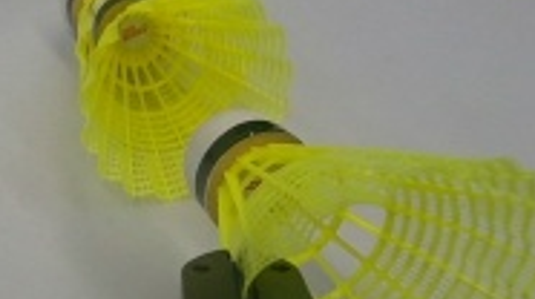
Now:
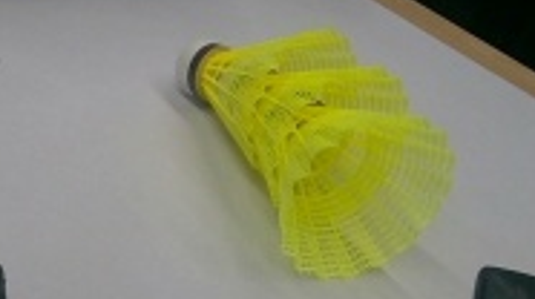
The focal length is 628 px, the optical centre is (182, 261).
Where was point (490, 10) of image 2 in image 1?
out of view
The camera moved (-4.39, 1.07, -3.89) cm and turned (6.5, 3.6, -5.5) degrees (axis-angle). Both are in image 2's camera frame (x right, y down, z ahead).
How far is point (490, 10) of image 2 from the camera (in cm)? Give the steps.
In image 1: out of view, so can't triangulate
Estimated depth ≈ 139.4 cm
